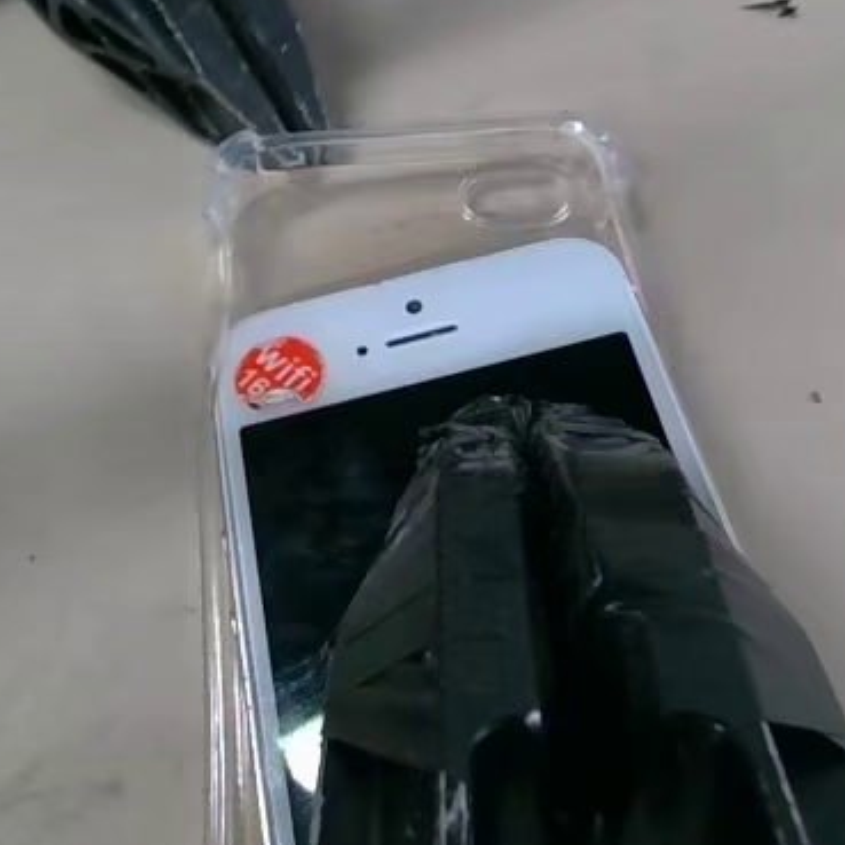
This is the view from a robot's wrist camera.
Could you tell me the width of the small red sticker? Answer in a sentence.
I'd put it at 0.4 inches.
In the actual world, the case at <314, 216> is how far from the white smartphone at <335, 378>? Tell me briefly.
About 1.1 inches.
